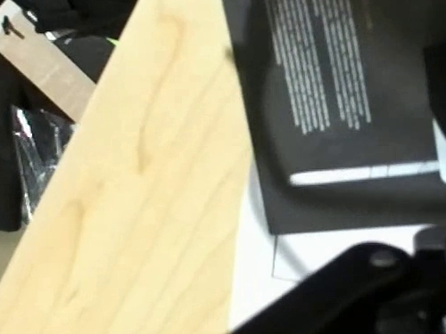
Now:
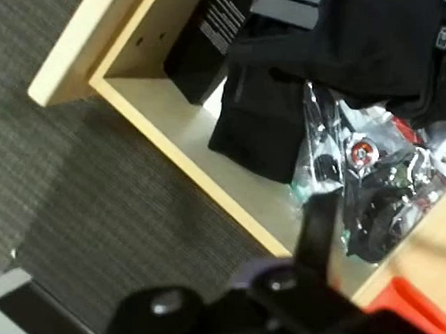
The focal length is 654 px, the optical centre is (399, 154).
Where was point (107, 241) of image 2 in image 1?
out of view
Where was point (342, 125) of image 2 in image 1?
hidden
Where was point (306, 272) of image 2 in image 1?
on the gripper
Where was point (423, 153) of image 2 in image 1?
hidden
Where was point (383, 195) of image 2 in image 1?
hidden
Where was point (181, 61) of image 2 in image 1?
out of view
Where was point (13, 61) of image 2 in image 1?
out of view
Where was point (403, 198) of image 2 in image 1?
hidden
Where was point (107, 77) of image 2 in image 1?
out of view
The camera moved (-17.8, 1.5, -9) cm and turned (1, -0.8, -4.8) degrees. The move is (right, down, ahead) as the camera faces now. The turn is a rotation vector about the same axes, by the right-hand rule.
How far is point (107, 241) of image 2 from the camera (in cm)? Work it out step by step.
In image 1: out of view, so can't triangulate
Depth by eye ≈ 135.0 cm
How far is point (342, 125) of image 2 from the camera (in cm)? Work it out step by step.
In image 1: hidden, so can't triangulate
Depth by eye ≈ 55.4 cm
